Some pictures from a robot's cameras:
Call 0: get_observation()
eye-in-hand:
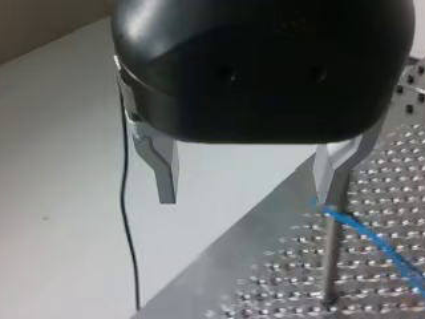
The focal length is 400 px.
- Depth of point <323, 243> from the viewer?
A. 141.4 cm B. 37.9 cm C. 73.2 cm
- B
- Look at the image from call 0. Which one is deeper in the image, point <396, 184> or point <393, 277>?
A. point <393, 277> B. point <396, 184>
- B
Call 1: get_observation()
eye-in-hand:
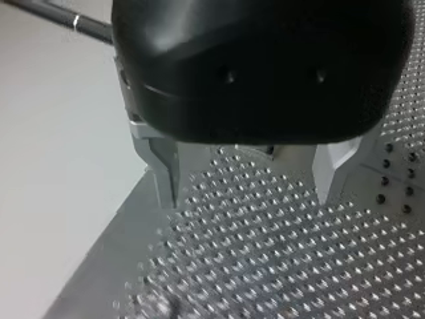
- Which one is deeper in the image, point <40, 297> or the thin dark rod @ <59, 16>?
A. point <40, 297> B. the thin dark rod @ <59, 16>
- B
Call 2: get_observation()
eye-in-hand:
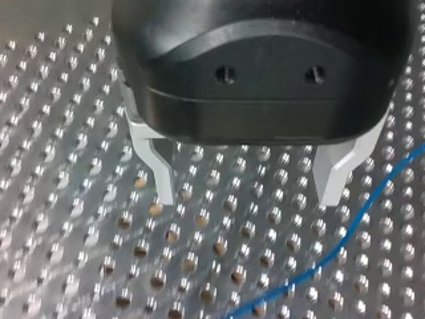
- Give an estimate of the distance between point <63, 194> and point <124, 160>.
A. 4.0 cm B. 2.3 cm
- A
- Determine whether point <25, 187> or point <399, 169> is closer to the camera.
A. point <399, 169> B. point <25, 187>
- B
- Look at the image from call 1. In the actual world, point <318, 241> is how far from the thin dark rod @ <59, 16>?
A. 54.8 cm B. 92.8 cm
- A
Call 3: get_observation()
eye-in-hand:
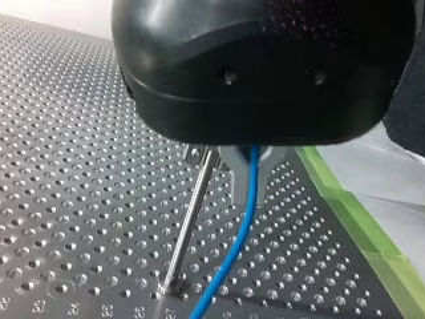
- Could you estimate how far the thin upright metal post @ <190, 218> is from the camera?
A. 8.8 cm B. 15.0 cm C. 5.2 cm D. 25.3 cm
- D
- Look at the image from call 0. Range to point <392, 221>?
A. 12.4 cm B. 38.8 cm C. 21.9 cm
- B
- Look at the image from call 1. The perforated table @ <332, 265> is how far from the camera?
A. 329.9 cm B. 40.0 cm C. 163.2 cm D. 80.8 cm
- B
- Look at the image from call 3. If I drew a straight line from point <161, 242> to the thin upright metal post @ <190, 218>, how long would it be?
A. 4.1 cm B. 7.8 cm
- B
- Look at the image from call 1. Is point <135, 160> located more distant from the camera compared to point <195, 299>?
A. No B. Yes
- B
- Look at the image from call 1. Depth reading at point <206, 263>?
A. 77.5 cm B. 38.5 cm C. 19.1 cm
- B
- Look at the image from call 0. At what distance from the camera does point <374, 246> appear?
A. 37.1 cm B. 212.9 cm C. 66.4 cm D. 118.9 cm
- A
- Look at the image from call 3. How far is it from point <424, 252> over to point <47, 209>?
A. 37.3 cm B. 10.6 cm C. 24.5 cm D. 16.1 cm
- A
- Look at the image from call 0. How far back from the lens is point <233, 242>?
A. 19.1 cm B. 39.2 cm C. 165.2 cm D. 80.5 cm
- B
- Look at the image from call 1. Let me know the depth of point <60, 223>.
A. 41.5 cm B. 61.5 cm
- A
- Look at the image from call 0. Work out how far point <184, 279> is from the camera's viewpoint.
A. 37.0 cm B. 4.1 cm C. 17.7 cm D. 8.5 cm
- A
